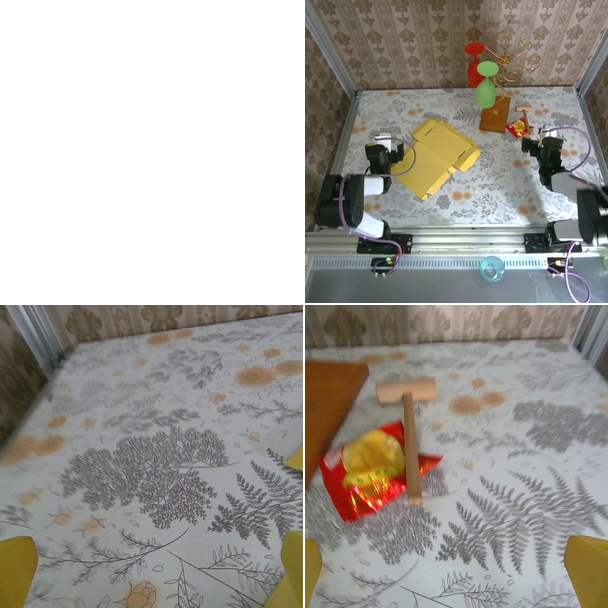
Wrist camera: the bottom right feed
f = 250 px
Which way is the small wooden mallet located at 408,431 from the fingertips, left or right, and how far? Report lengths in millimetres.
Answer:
left by 32 millimetres
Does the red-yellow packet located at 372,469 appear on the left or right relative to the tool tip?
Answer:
left
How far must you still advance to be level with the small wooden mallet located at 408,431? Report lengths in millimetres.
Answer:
about 166 millimetres
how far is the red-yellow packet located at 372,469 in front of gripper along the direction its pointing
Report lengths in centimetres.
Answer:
about 12.6 centimetres
